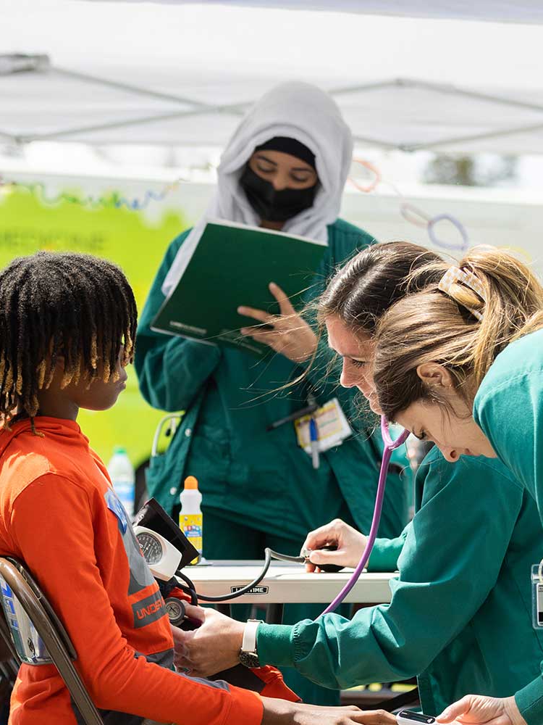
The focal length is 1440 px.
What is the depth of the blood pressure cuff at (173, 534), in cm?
258.4
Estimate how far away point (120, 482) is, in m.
4.629
